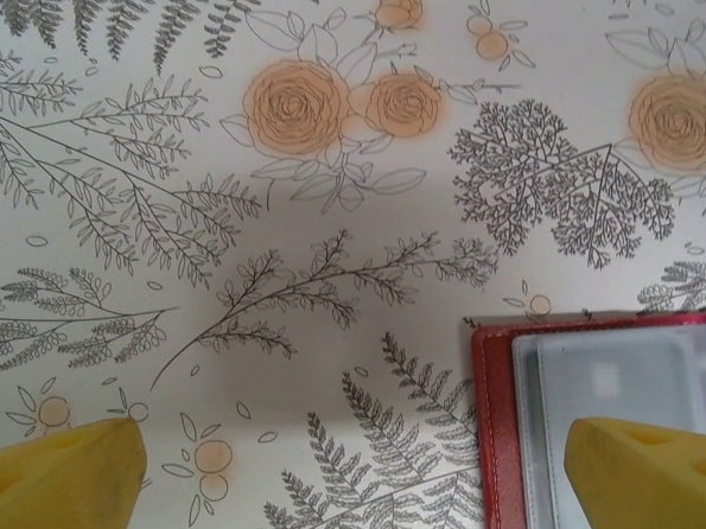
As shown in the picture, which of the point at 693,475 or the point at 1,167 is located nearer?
the point at 693,475

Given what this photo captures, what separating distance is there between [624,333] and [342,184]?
112 mm

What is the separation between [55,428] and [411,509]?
12.6cm

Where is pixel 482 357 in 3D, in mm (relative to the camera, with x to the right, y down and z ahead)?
(44, 32, 155)

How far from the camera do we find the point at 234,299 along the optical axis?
16.6cm

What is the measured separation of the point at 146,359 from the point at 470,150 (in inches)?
5.52

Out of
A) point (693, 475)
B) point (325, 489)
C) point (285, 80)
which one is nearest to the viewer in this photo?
point (693, 475)

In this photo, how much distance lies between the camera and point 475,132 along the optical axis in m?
0.17

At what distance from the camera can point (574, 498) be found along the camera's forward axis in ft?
0.50

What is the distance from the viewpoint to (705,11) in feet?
0.59

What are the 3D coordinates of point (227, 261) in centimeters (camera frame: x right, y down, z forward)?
(-4.5, -0.1, 16.8)

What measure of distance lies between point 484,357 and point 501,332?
0.035 ft

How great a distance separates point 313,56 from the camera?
0.18m

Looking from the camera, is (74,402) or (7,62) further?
(7,62)

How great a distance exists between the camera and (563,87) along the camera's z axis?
176mm

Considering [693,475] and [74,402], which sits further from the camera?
[74,402]

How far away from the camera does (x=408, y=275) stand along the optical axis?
0.17m

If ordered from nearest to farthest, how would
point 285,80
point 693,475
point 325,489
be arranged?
point 693,475 → point 325,489 → point 285,80

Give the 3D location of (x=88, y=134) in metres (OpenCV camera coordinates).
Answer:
(-0.100, -0.049, 0.177)

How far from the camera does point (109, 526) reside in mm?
81

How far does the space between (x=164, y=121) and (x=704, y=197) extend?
20.6cm

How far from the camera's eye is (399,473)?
156mm

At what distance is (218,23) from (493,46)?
108 mm
